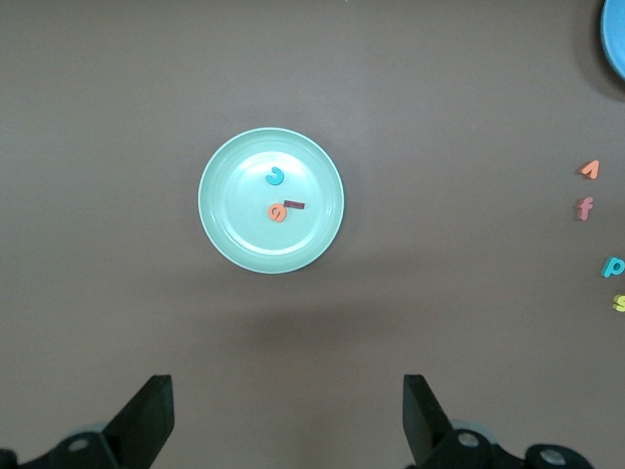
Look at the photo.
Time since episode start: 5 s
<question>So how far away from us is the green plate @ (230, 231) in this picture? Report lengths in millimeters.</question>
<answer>545</answer>
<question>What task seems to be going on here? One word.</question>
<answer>Sorting</answer>
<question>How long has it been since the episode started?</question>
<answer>5 s</answer>
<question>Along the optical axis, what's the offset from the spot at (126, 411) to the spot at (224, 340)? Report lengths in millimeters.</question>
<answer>452</answer>
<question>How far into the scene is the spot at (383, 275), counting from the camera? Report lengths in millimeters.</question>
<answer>565</answer>
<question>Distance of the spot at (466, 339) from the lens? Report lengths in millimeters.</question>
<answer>579</answer>
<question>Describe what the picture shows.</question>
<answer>A top-down view of a plain grey-brown surface with small coloured character pieces on a round plate and more along the right side, a blue object cut off at the top right corner, and two dark gripper fingers at the bottom.</answer>
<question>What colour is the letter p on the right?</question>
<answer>Blue</answer>
